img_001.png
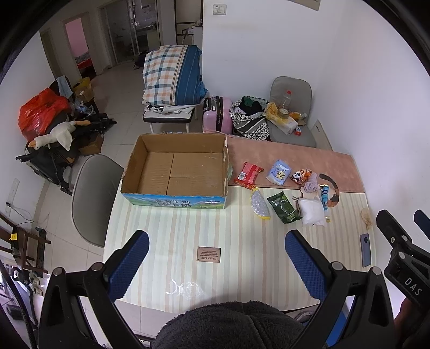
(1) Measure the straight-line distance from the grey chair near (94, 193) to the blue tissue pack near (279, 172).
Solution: 742 millimetres.
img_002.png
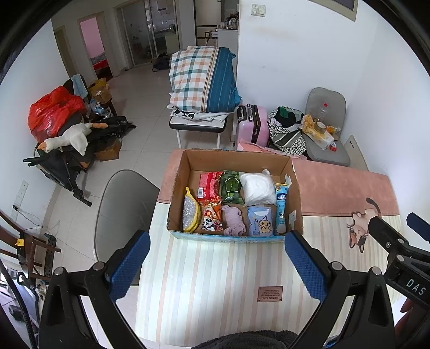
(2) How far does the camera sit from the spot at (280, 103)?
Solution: 1149 millimetres.
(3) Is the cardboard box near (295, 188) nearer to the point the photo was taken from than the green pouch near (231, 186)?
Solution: Yep.
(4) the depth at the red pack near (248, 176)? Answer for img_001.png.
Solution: 636 millimetres.
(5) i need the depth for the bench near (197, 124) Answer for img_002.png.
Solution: 1140 millimetres.
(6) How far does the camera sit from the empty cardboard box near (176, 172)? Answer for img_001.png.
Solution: 623 millimetres.
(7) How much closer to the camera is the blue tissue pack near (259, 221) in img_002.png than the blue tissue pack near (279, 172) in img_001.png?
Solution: 221 millimetres.
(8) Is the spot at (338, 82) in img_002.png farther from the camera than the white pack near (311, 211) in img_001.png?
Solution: Yep.
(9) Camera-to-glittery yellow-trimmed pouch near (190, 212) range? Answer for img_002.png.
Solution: 440 millimetres.
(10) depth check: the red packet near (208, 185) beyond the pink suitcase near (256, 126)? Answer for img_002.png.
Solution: Nope.
